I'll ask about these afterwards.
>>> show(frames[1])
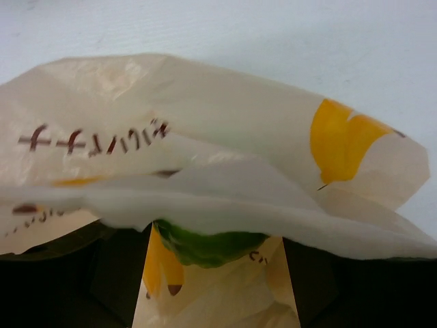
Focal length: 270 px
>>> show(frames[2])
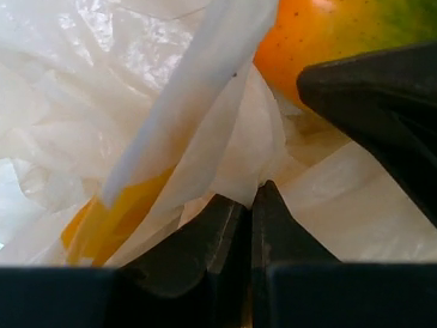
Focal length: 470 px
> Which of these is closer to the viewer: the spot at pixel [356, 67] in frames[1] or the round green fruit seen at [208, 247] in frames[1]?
The round green fruit seen at [208, 247] in frames[1].
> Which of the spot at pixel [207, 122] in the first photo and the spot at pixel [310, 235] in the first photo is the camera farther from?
The spot at pixel [207, 122] in the first photo.
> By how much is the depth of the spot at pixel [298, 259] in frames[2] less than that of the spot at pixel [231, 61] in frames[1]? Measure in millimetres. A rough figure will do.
103 mm.
